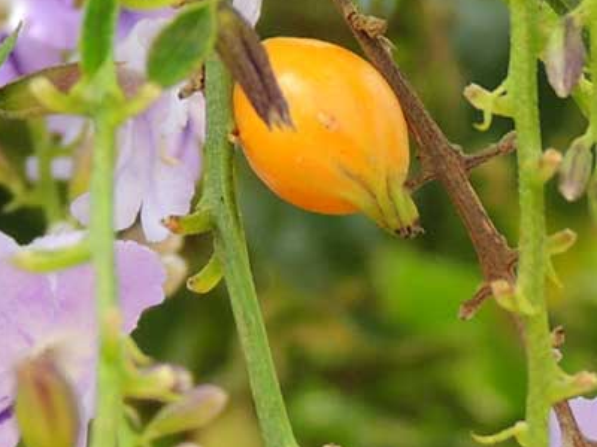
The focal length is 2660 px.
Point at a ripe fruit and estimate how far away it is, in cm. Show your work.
Location: (332, 136)
Edges: (264, 40), (403, 236)
Size in the image = sqrt((403 - 264)^2 + (236 - 40)^2) = 240 px
Real size ≈ 1.2 cm
Distance from the camera = focal length * real size / size in the image = 2660 * 1.2 / 240 = 13.3 cm
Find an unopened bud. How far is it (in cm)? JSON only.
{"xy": [251, 67], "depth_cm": 12.2}
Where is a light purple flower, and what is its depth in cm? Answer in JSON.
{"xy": [161, 137], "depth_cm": 15.5}
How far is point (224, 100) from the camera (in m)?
0.137
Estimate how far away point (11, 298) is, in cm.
14.0
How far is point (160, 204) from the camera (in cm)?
15.0
